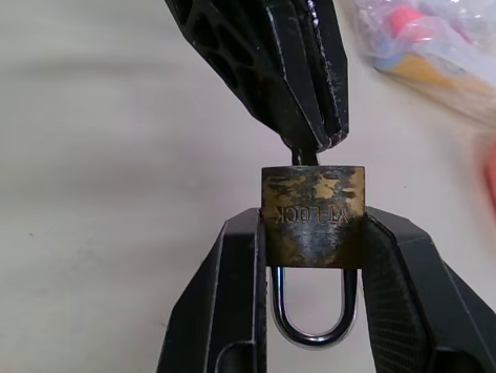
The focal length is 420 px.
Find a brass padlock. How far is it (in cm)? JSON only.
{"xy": [315, 218], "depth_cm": 9.6}
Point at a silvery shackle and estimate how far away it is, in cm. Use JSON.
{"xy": [316, 338], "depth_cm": 10.4}
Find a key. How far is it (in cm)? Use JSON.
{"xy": [305, 157], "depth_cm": 10.9}
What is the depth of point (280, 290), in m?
0.10
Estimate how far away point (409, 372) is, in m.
0.06
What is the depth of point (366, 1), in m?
0.40
